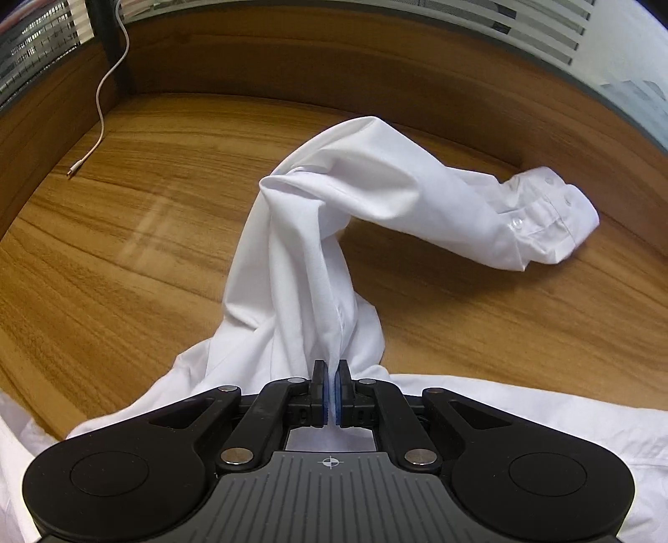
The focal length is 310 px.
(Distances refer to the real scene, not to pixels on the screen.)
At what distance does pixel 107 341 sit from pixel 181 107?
288mm

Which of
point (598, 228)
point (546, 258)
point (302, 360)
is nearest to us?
point (302, 360)

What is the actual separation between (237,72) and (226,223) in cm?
20.8

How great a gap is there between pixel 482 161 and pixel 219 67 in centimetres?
31.6

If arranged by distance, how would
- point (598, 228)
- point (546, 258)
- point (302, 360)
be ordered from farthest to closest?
point (598, 228), point (546, 258), point (302, 360)

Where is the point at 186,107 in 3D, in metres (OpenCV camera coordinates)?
(-0.179, -0.217, 0.304)

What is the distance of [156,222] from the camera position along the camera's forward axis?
8.95 inches

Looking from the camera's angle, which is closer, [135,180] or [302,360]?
[302,360]

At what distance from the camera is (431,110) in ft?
0.894

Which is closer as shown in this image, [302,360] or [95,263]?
[302,360]

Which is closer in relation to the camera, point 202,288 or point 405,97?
point 202,288

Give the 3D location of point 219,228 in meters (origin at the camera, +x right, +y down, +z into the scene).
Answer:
(-0.087, -0.043, 0.226)

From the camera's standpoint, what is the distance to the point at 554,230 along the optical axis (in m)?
0.198

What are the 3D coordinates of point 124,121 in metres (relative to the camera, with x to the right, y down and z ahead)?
(-0.275, -0.215, 0.298)

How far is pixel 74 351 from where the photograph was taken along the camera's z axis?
17.5 cm

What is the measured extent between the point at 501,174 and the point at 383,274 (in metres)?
0.190

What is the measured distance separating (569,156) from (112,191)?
1.548 feet

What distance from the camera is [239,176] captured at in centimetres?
25.1

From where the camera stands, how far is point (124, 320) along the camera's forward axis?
189 millimetres

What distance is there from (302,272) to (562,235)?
209mm

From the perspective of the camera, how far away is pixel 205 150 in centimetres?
26.6

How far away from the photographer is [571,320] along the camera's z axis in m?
0.203

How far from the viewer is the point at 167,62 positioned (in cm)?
28.0
